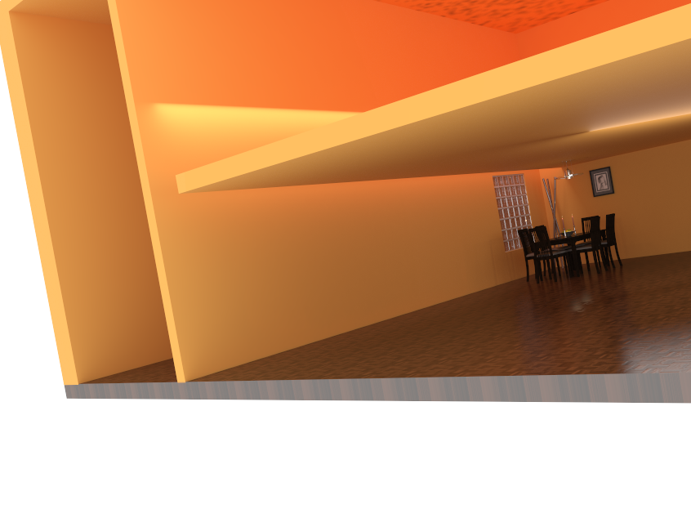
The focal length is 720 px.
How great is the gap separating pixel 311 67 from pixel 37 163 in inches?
129

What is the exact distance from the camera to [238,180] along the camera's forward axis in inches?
250

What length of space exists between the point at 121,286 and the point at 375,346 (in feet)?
11.5

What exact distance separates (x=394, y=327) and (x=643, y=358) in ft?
13.3

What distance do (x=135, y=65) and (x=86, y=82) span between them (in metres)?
2.18

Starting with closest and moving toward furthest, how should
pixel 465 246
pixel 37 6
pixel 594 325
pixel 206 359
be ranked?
1. pixel 594 325
2. pixel 206 359
3. pixel 37 6
4. pixel 465 246

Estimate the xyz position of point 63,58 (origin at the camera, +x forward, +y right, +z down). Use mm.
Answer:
(8548, -3274, -2328)

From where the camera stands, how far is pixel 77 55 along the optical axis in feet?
28.5

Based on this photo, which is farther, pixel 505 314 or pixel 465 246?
pixel 465 246

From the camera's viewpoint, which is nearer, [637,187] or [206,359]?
[206,359]

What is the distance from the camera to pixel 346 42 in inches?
363

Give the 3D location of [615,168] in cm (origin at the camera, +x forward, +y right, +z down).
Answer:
(1187, 447, -150)

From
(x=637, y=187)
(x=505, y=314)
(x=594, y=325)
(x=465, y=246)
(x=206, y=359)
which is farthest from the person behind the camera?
(x=637, y=187)

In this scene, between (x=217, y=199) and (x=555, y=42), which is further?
(x=555, y=42)

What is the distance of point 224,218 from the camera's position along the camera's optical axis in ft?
24.4

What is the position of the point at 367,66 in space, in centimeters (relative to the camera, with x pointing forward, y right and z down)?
(949, 30, -252)

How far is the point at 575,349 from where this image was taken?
501cm

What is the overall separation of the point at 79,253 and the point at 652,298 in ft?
20.3

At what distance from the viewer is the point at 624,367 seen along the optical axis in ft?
13.8

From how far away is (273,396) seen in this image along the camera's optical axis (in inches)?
238

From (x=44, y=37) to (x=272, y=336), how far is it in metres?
4.33

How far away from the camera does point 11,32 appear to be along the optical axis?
321 inches

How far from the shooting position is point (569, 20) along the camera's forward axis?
12071mm
